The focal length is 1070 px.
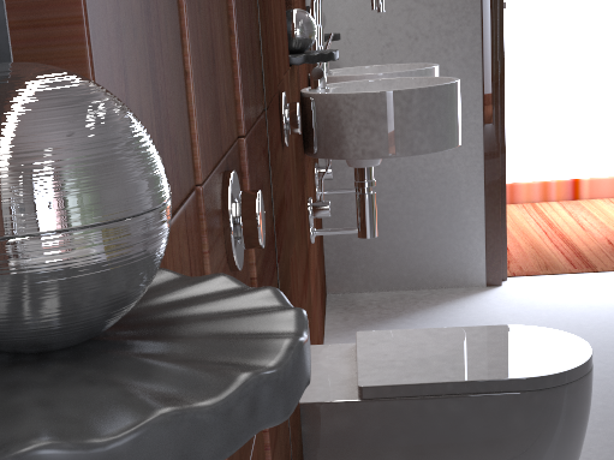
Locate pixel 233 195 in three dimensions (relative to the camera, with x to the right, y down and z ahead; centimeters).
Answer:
(-7, -3, 101)

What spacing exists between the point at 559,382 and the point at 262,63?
616 millimetres

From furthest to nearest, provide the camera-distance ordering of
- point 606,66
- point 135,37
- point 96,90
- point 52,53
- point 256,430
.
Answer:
point 606,66 → point 135,37 → point 52,53 → point 96,90 → point 256,430

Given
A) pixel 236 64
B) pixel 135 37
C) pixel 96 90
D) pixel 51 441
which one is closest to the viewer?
pixel 51 441

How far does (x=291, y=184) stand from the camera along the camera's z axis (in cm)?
148

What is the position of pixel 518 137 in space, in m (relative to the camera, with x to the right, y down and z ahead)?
(0.28, -0.12, 1.46)

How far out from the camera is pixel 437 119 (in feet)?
4.79

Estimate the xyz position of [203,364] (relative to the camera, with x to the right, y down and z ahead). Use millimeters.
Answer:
(-34, 45, 350)

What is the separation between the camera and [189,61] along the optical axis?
2.78 feet

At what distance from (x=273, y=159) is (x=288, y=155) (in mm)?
22

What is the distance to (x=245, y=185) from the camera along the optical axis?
119 centimetres

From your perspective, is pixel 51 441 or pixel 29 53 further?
pixel 29 53

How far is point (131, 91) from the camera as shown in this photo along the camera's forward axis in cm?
63

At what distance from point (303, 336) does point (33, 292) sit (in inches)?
3.8

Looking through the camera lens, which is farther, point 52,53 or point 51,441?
point 52,53

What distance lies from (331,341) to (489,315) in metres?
0.23

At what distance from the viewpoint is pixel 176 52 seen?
80cm

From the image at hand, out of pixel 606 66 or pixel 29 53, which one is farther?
pixel 606 66

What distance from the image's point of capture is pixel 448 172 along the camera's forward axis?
1474 millimetres

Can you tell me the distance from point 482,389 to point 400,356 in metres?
0.13

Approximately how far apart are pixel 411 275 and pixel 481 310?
4.4 inches

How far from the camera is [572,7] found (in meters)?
1.42

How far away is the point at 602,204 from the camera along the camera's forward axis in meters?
1.48
